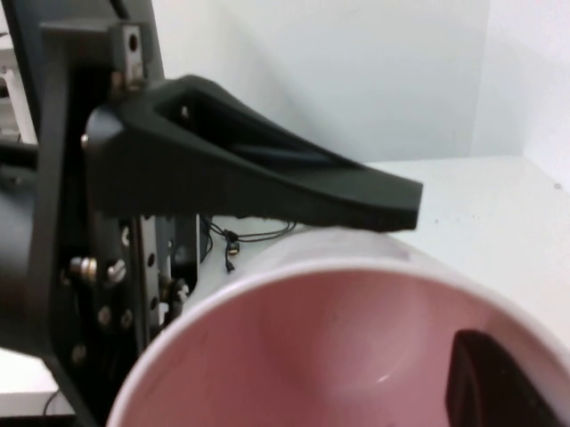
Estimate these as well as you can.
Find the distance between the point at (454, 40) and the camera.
It's 93.7cm away.
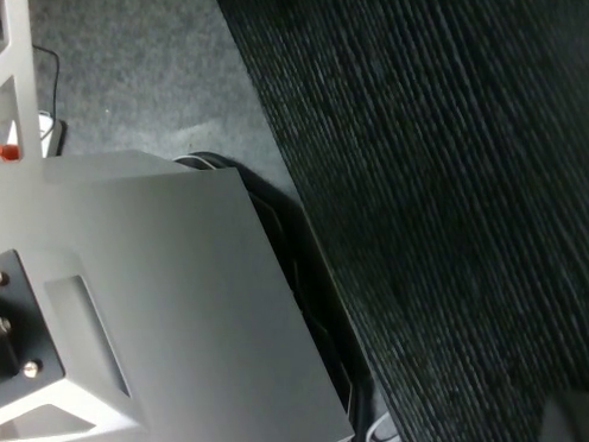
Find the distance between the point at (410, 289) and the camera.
It's 45.1cm away.
